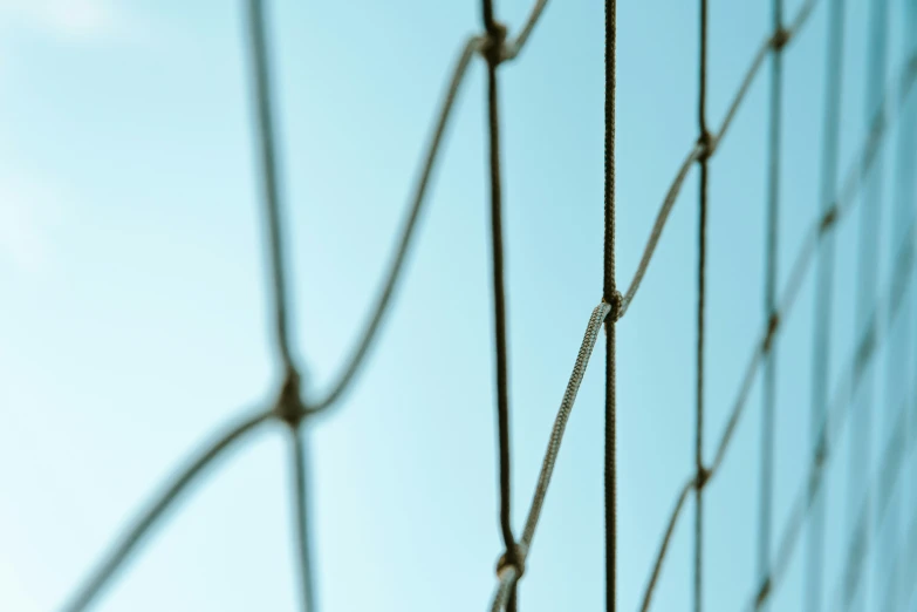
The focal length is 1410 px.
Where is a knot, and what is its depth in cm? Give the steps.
Pixel: (289, 400)
Opposite edges: (289, 426), (291, 368)
Span in the image = √((291 - 289)² + (426 - 368)²) = 58 px
True span ≈ 1.3 cm
Depth = focal length · true span / span in the image = 1410 · 1.3 / 58 = 31.6 cm
